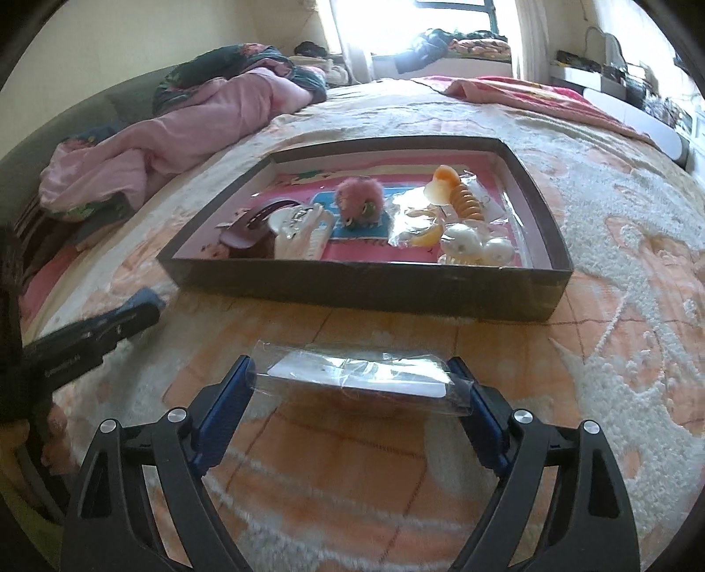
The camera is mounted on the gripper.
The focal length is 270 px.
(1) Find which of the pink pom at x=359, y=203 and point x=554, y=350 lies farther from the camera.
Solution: Farther: the pink pom at x=359, y=203
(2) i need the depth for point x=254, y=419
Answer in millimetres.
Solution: It's about 118 millimetres away.
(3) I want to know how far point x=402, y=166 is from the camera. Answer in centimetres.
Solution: Somewhere near 28.3 centimetres.
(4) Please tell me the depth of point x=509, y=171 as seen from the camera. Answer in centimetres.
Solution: It's 21.4 centimetres away.
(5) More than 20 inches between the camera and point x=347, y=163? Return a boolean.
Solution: False
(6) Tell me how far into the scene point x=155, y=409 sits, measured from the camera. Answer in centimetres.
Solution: The camera is 12.6 centimetres from point x=155, y=409.
